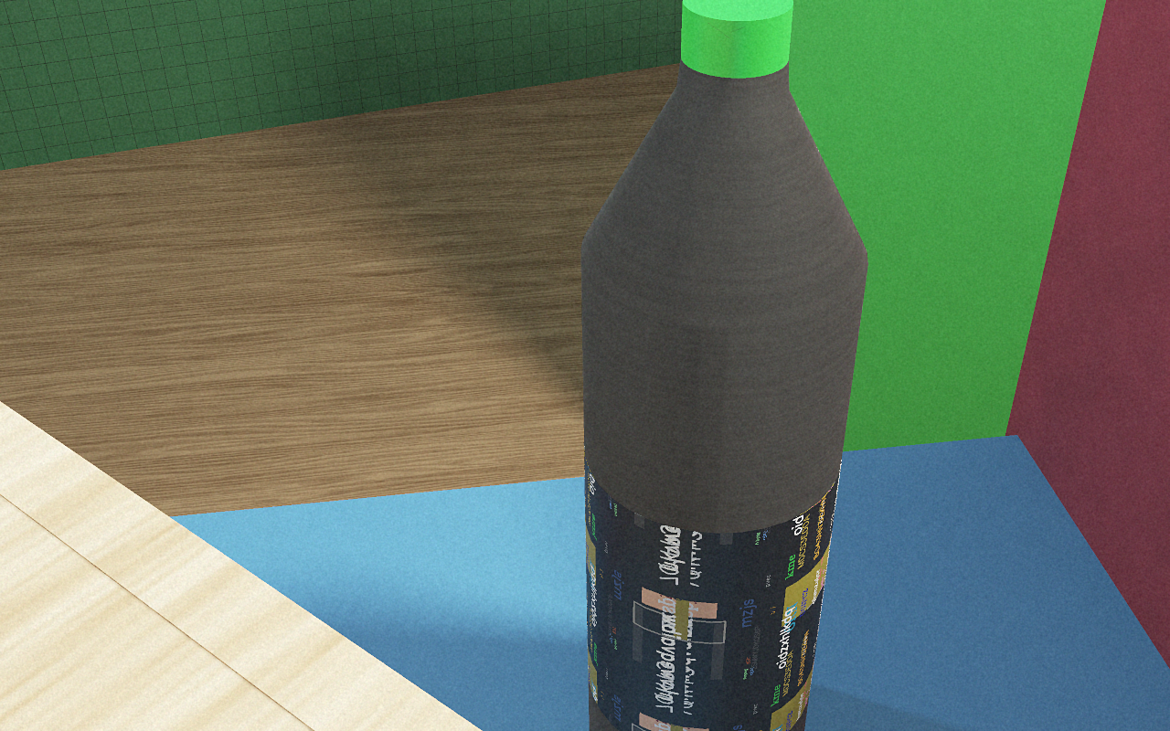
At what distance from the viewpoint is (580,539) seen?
622mm

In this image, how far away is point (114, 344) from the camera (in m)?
2.135

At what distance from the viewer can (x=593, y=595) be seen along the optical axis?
458 millimetres

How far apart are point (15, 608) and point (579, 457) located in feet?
5.409

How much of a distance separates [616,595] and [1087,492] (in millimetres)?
289

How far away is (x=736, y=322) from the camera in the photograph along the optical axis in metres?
0.356

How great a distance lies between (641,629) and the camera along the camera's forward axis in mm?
438

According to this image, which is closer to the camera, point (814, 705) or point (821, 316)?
point (821, 316)

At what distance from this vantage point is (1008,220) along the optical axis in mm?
1548

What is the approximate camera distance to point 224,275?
2.309m

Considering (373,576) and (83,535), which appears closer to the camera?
(83,535)

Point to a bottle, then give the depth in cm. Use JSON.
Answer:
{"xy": [716, 393], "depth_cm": 36.9}

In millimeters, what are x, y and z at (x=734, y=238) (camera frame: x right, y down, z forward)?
(41, -35, 352)

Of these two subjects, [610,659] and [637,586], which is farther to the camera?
[610,659]

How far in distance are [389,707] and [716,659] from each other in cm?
23.8

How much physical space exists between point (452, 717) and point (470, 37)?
2772mm

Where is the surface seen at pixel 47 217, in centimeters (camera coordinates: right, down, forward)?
(-105.7, -29.0, 249.3)

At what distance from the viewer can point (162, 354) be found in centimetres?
210.7
